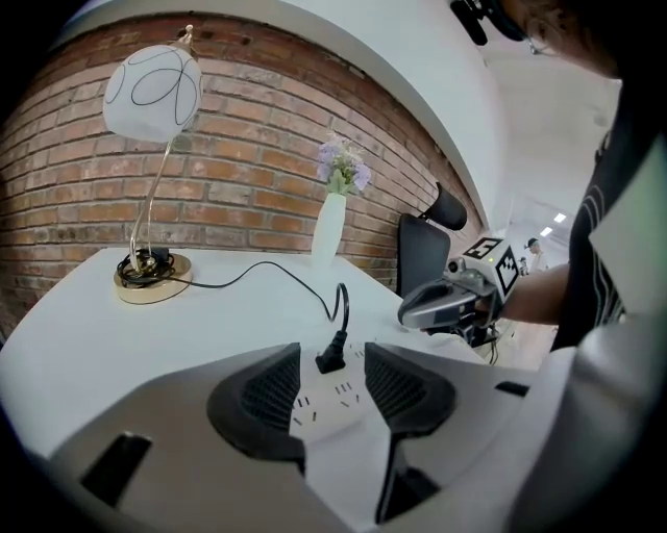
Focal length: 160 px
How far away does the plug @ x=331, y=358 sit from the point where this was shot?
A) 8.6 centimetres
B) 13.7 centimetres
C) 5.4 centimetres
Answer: B)
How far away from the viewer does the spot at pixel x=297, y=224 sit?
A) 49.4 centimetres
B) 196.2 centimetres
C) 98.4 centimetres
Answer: A)
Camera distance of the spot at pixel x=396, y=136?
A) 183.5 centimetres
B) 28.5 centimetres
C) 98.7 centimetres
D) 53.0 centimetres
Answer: D)
